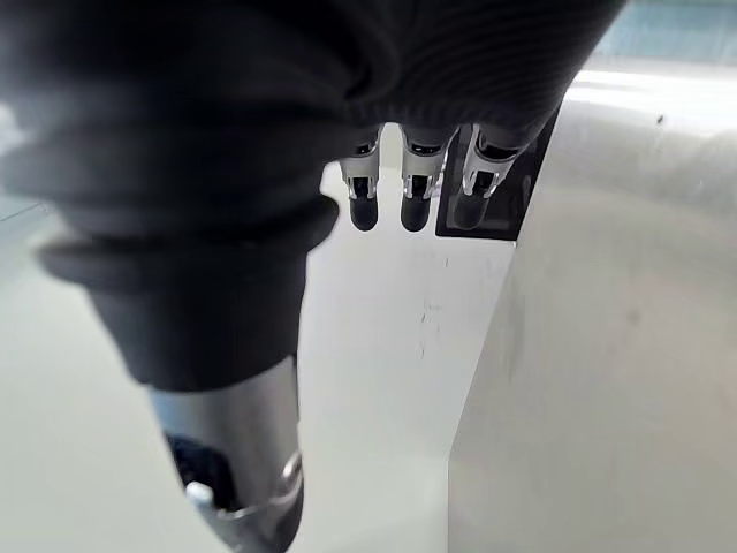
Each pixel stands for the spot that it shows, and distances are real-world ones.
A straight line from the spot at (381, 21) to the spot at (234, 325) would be 0.05m long.
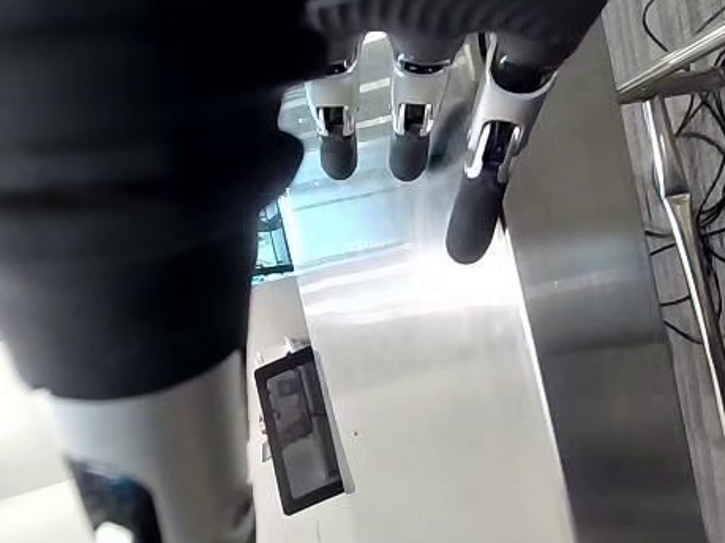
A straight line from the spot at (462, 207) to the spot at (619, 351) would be 0.05m long.
